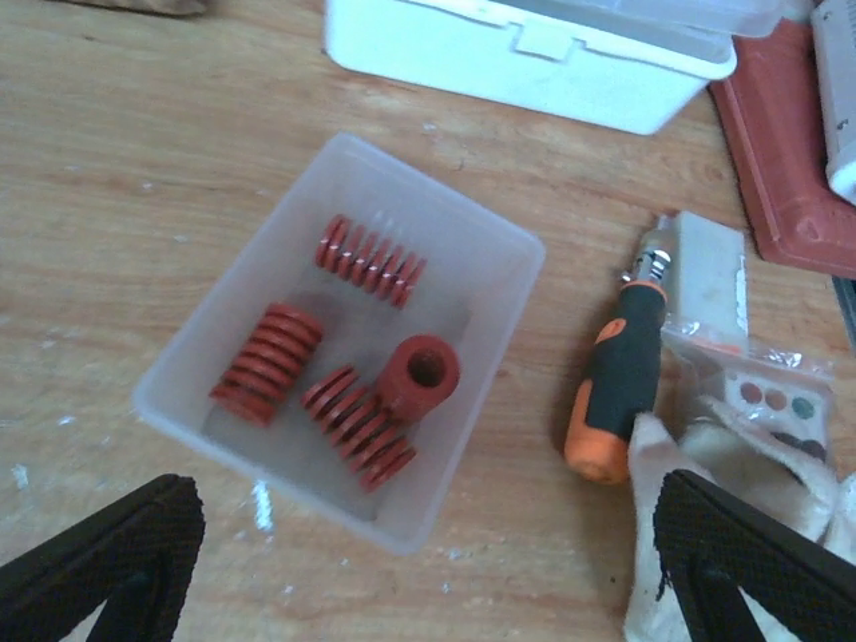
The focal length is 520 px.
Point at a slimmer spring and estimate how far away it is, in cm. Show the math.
Position in the image: (371, 261)
Opposite edges: (323, 237), (414, 284)
Size in the image = sqrt((414 - 323)**2 + (284 - 237)**2) = 102 px
Actual size ~ 5.1 cm
Distance = focal length * actual size / size in the image = 520 * 5.1 / 102 = 26.0 cm
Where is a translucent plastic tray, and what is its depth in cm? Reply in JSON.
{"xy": [498, 248], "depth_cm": 24.5}
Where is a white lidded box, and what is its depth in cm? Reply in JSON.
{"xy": [535, 60], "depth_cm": 32.2}
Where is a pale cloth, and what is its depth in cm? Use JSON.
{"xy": [764, 490], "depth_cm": 21.6}
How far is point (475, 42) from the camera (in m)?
0.31
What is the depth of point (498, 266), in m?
0.25
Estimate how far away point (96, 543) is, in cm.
6.8
